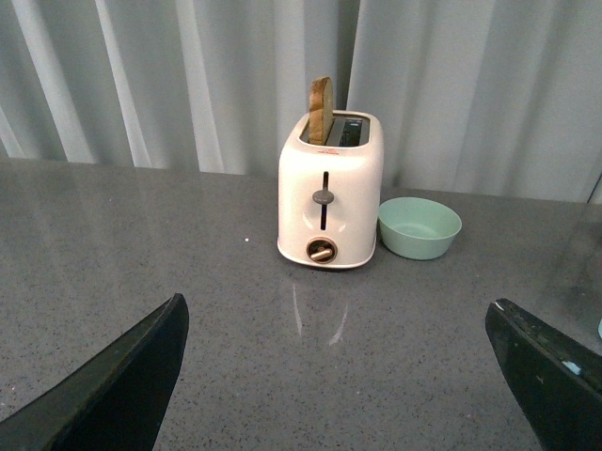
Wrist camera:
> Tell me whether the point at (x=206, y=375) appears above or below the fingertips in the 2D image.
below
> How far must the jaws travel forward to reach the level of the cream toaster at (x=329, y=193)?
31.0 cm
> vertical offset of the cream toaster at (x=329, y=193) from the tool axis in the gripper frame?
down: 10.5 cm
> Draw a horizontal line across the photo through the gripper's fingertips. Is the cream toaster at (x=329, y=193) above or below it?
above
